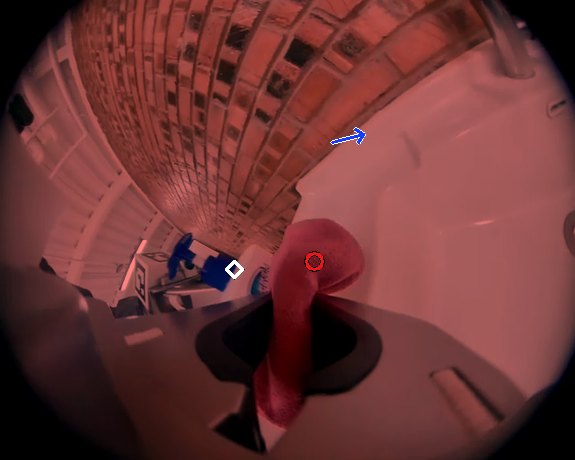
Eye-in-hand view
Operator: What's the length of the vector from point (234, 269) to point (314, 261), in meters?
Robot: Approx. 0.084 m
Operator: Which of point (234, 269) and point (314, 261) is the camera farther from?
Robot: Point (234, 269)
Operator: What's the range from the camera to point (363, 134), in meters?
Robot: Approx. 0.205 m
